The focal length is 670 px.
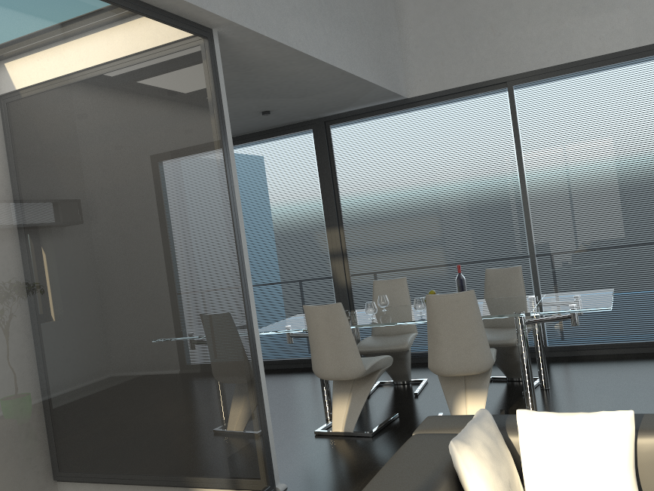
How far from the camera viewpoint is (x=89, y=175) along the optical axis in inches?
110

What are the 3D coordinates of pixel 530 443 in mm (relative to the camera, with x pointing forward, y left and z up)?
(2271, -685, -669)

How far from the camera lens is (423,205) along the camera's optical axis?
6.84m

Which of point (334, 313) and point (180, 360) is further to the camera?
point (334, 313)

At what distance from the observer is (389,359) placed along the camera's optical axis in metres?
5.07

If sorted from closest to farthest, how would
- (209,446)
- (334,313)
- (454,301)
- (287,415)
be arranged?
1. (209,446)
2. (454,301)
3. (334,313)
4. (287,415)

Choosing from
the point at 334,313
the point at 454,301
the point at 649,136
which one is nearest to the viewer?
the point at 454,301

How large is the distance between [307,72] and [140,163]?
2371mm

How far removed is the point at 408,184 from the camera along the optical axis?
6.89 metres

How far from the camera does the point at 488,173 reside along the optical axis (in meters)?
6.53

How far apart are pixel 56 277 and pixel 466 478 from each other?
168 centimetres

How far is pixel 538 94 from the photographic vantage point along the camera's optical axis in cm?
630

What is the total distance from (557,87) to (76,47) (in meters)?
4.71

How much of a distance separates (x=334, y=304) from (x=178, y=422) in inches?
68.7

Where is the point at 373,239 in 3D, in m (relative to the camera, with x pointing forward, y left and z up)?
(7.08, -0.49, 0.06)

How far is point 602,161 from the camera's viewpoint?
612 centimetres

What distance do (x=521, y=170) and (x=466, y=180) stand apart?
1.77ft

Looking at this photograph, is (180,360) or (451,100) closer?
(180,360)

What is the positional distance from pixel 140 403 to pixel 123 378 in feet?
0.52

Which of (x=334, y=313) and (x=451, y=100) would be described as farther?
(x=451, y=100)

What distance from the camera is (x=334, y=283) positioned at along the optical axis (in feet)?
23.9

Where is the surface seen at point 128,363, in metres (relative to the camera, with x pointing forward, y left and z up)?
(2.88, 0.86, -0.51)

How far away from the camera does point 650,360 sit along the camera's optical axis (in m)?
5.80
